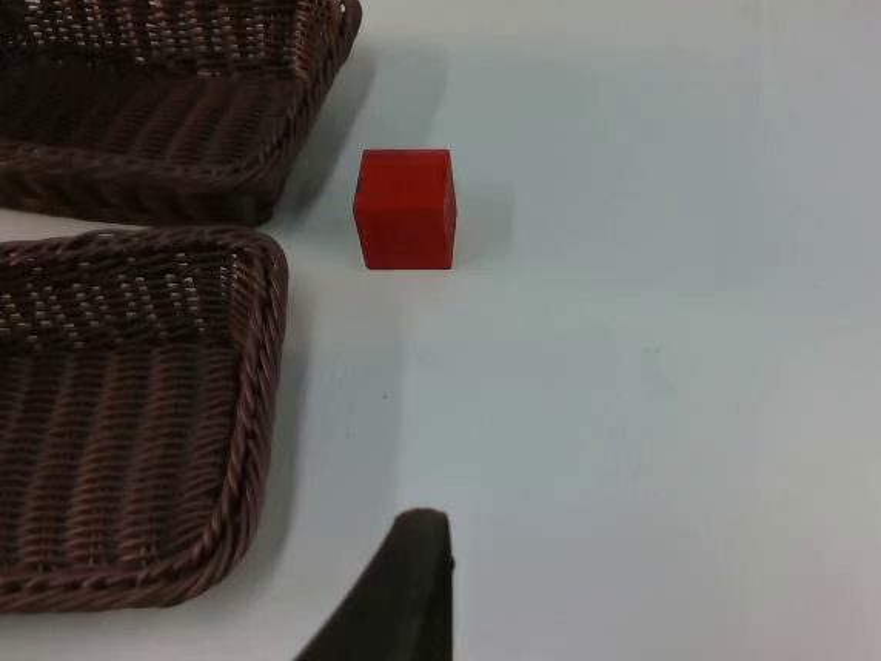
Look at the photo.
the red cube at x=405, y=190 width - 54 millimetres
